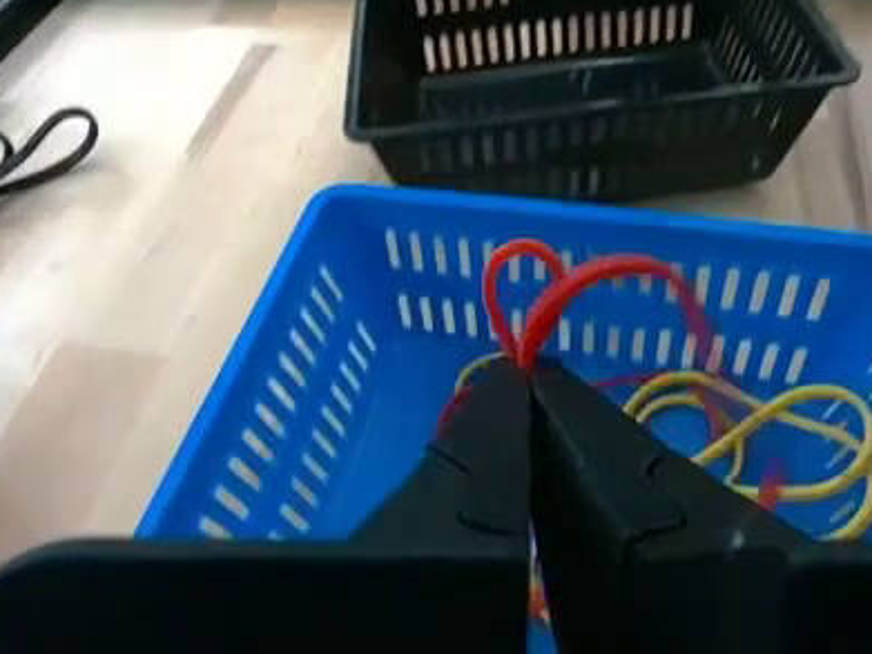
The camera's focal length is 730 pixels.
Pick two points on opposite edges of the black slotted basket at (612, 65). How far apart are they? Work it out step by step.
Physical size ≈ 15.2 cm
Opposite edges: (349, 97), (839, 41)
Size in the image = √((839 - 349)² + (97 - 41)²) = 493 px
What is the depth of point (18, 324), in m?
0.26
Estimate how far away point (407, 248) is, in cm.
20.0
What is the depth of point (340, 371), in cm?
20.2
